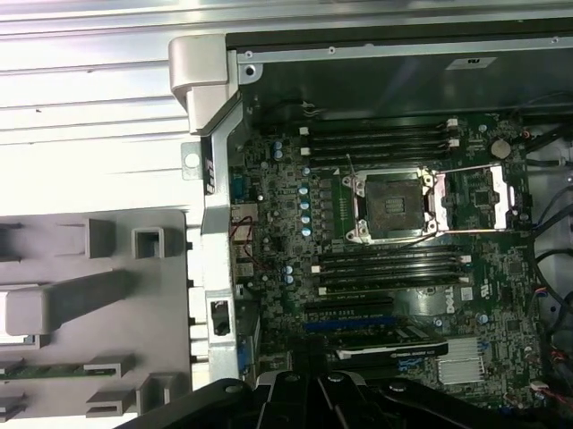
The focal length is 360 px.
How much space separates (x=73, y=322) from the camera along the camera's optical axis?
1.190 ft

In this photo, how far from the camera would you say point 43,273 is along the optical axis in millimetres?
363

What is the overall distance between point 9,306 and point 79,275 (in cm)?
14.3

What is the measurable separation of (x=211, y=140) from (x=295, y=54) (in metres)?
0.073

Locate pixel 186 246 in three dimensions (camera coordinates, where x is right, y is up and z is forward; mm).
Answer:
(-105, -29, 374)

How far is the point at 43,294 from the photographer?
0.227 m

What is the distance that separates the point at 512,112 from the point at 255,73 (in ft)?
0.967

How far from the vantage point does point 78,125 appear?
37.7cm

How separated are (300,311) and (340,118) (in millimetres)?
200

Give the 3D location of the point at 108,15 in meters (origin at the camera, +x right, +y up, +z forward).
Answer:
(-0.193, 0.221, 0.381)

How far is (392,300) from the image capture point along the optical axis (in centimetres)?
35.7

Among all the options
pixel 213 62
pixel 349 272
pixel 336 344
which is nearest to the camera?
pixel 213 62

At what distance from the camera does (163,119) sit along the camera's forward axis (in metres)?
0.378

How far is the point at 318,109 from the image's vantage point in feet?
1.103

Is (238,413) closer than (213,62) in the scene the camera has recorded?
Yes

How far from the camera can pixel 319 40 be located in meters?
0.212

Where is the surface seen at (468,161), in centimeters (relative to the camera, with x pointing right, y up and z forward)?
(18.9, 6.0, 36.5)

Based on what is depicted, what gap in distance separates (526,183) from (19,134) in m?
0.539

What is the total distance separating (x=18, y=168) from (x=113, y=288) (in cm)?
17.3

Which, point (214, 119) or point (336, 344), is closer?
point (214, 119)

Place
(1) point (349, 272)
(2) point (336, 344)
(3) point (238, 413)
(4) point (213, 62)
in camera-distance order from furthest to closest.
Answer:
(1) point (349, 272)
(2) point (336, 344)
(4) point (213, 62)
(3) point (238, 413)

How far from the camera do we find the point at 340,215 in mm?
359

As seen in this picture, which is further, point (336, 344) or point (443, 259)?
point (443, 259)
